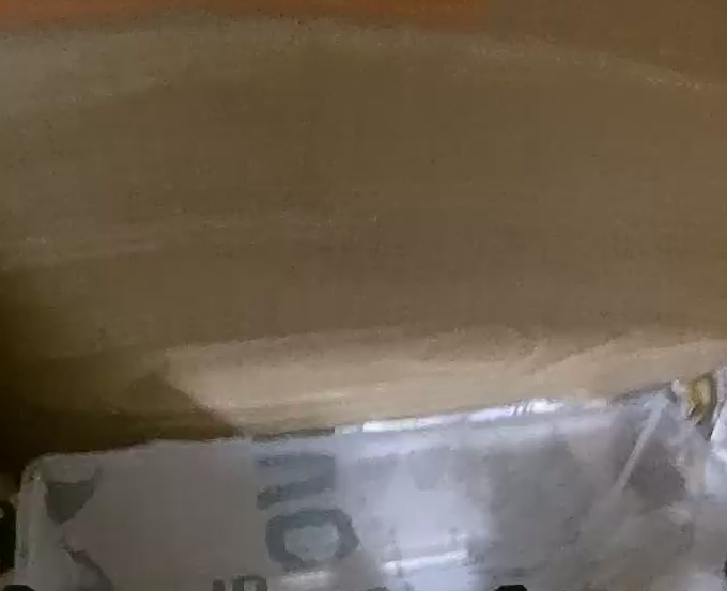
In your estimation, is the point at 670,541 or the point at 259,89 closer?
the point at 259,89

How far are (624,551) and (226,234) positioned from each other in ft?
0.77

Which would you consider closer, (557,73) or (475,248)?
(557,73)

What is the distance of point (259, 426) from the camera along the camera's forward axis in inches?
11.79

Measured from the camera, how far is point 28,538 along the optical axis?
6.27 inches

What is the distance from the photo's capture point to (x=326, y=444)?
0.993ft

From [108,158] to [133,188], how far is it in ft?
0.05

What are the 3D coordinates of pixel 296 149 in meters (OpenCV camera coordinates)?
(-0.023, -0.055, 0.239)

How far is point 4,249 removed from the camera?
0.705ft

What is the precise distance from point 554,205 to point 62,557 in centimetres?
25.1

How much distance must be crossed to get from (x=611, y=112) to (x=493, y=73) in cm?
6.6

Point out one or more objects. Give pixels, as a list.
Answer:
- clear plastic bin [631, 425]

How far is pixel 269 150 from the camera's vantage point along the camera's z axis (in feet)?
0.78

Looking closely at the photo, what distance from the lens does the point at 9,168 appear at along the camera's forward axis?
0.663 ft

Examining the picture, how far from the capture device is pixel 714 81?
28.6 cm

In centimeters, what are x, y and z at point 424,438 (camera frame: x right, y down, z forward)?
(3.1, 7.1, 32.3)

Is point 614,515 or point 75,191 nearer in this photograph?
point 75,191

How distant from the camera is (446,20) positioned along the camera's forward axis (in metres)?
0.23
